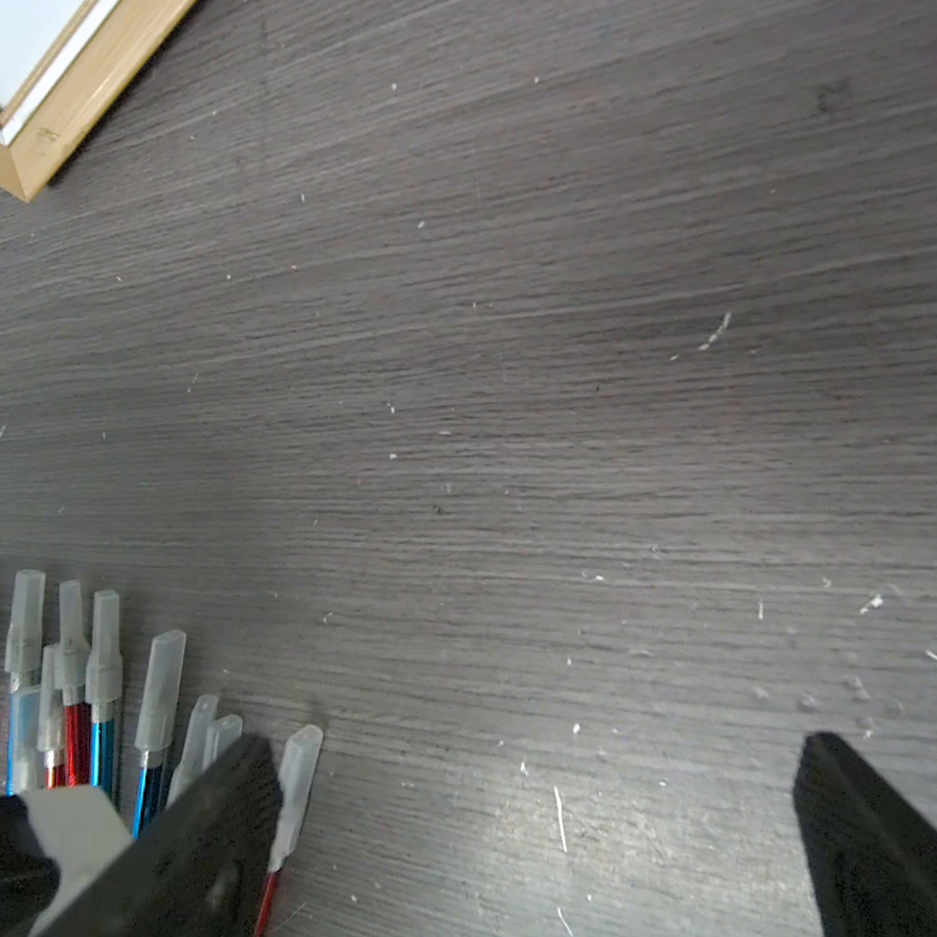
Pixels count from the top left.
> Going sideways from the right border of the picture to the red knife at [267, 898], would the path cross the carving knives at [54, 716]'s horizontal position?
no
> Which of the carving knives at [54, 716] or the red knife at [267, 898] could the wrist camera touch with a shorter straight move?
the red knife
> Suppose I flip the picture like a mirror. Where does the red knife at [267, 898] land relative to the carving knives at [54, 716]: left or right?
left
> A laser rangefinder at the camera fires one pulse that strikes both the red knife at [267, 898] and the carving knives at [54, 716]. Does the reflection off the red knife at [267, 898] come back earlier?
yes
